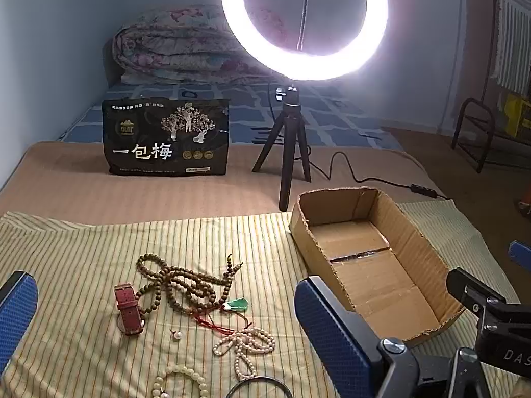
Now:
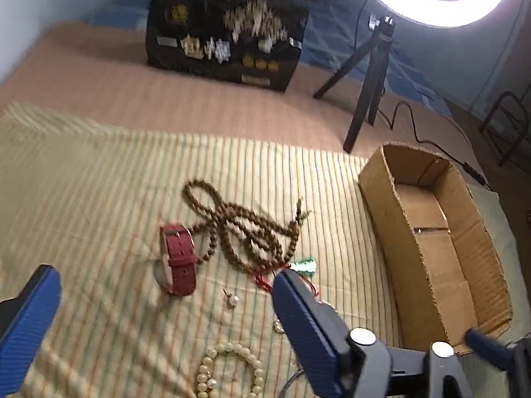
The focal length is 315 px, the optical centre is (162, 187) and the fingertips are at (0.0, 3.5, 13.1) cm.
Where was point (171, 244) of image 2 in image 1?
[118, 294]
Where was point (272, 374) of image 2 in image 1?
[215, 387]
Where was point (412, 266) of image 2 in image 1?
[335, 289]
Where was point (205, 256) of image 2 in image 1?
[152, 306]
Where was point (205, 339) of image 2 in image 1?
[157, 365]
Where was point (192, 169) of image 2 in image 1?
[143, 247]
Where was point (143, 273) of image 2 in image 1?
[108, 323]
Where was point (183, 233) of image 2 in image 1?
[128, 288]
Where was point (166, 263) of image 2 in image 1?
[119, 310]
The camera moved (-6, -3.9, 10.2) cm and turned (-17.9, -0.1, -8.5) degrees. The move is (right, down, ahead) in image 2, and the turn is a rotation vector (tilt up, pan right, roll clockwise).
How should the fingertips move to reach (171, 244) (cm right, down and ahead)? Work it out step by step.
In image 1: (118, 294)
Lens distortion: too large to triangulate
Depth: about 22.9 cm
Right of the camera = (x - centre x) * depth / focal length = (171 - 162) * 22.9 / 315 = 0.7 cm
Down from the camera = (y - centre y) * depth / focal length = (244 - 187) * 22.9 / 315 = 4.1 cm
Offset = (right, down, depth) - fingertips = (0.7, 4.1, 22.9) - (0.0, 3.5, 13.1) = (0.7, 0.6, 9.8) cm
Would closing now pinch that exact spot? no
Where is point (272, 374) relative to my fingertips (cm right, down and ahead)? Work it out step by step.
In image 1: (215, 387)
Lens distortion: significant, but it mostly cancels in the depth
Corrected for the turn = (215, 387) rotated by (17.9, 0.1, 8.5) degrees = (189, 274)
Parallax in y = 274 - 374 = -100 px
Pixels from centre = 274 - 187 = 87 px
Depth = (focal length * move down - pixels from centre * move ahead) / parallax = (315 * (-3.9) - 87 * 10.2) / (-100) = (-1228.5 - 887.4) / (-100) = -2115.9 / (-100) = 21.2 cm
Right of the camera: about 8.9 cm
Down from the camera: about 15.2 cm
Offset = (right, down, depth) - fingertips = (8.9, 15.2, 21.2) - (0.0, 3.5, 13.1) = (8.9, 11.7, 8.1) cm
Would closing now pinch that exact spot? no
